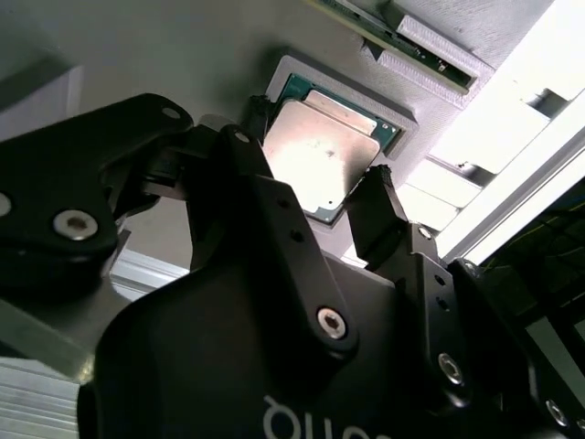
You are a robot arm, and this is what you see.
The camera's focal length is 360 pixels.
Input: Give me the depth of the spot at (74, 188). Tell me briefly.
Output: 0.071m or so.
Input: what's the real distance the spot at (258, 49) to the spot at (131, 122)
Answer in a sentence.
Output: I'd say 0.061m.
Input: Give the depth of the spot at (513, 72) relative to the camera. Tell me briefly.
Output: Approximately 0.142m.
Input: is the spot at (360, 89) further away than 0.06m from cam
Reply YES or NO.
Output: YES
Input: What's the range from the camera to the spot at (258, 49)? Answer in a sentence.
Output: Its depth is about 0.133m.
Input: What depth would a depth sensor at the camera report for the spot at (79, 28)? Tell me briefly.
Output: About 0.130m from the camera.
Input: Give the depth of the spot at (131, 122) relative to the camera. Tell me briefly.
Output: 0.094m from the camera.
